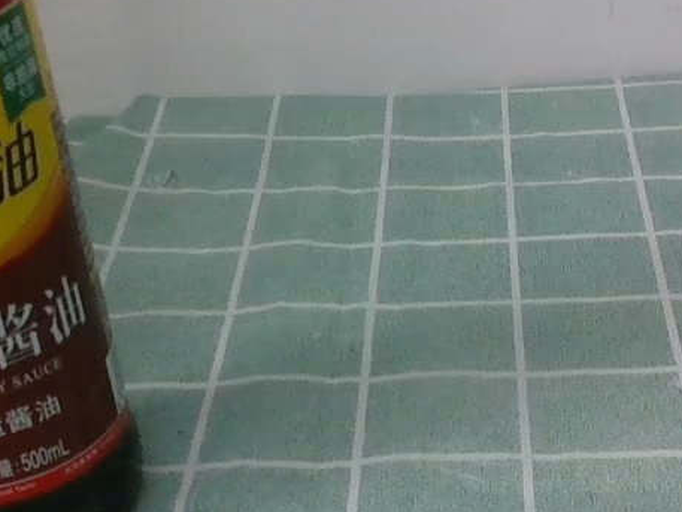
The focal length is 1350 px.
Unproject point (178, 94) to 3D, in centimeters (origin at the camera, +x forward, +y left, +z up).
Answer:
(64.7, 7.7, 7.6)

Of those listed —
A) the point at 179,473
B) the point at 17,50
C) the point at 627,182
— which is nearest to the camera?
the point at 17,50

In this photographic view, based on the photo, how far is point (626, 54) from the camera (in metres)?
0.620

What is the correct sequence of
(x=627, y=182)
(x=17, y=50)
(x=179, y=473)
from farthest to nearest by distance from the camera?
1. (x=627, y=182)
2. (x=179, y=473)
3. (x=17, y=50)

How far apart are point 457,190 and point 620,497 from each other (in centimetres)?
19.1

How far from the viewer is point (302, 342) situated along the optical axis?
0.485 metres

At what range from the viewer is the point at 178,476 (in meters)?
0.432

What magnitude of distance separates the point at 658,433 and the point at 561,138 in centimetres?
19.6

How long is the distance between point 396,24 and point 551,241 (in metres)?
0.149

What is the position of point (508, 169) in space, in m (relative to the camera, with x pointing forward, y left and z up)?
(0.570, -0.070, 0.036)

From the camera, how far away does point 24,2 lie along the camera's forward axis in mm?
300

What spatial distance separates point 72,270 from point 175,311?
16.9cm

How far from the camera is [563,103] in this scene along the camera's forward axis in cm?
61.0

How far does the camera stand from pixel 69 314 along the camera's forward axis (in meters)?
0.343

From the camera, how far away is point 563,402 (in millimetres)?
441

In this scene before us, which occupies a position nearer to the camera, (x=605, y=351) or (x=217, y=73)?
(x=605, y=351)

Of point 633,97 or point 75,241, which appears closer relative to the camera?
point 75,241

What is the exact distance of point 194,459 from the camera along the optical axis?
17.27 inches

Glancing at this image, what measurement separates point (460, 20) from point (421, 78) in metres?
0.034

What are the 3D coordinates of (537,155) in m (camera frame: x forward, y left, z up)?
(0.577, -0.084, 0.042)

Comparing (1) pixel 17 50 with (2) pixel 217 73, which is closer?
(1) pixel 17 50

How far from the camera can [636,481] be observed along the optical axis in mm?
407

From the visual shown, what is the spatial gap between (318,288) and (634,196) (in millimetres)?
134
